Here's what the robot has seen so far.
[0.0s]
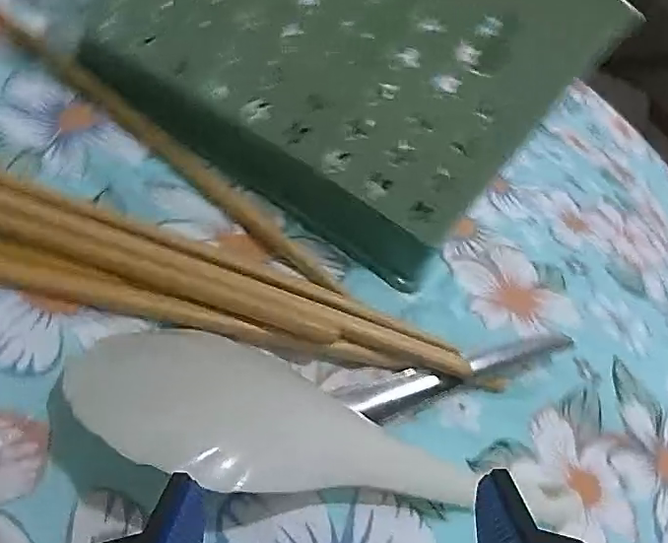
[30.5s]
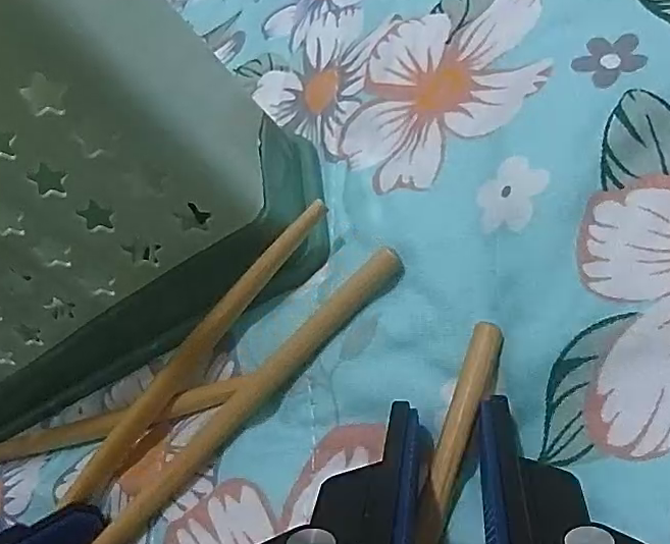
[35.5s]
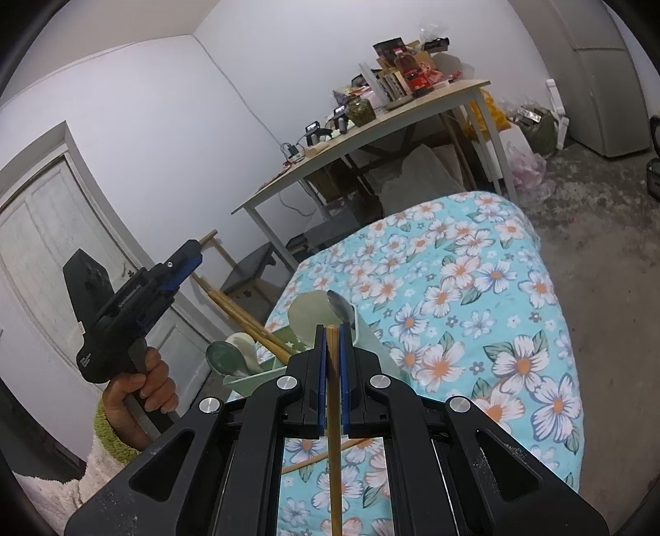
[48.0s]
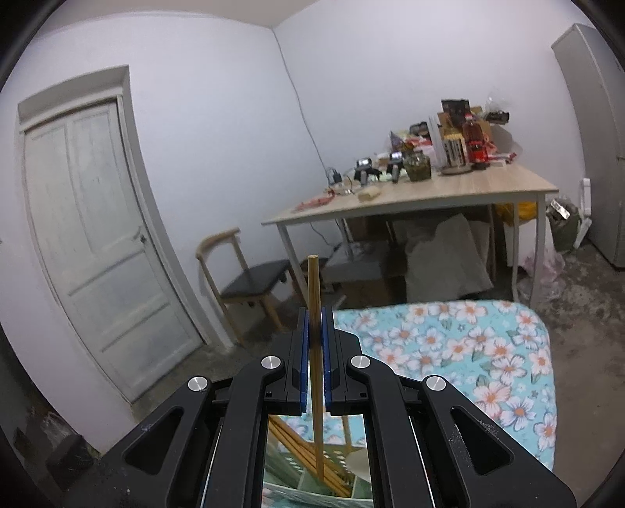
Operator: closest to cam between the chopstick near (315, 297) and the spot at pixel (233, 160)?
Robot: chopstick near (315, 297)
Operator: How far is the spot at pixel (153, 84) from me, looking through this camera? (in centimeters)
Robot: 97.6
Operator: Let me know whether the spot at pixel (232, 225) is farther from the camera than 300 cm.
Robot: Nope.
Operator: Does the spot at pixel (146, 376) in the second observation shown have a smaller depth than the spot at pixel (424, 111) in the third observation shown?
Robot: Yep.
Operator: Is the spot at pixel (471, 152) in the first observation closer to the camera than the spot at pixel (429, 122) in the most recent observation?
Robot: Yep.
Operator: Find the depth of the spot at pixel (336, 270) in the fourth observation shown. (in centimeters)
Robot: 125.1
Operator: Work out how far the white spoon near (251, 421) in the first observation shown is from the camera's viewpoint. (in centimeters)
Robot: 14.8
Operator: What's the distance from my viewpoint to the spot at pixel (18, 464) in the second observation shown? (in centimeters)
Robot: 19.1
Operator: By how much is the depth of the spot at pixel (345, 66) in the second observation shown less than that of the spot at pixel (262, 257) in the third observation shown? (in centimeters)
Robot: 119.4
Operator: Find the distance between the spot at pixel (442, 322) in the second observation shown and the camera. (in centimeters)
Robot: 12.4
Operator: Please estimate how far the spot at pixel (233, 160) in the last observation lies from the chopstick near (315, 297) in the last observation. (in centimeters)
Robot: 171.4
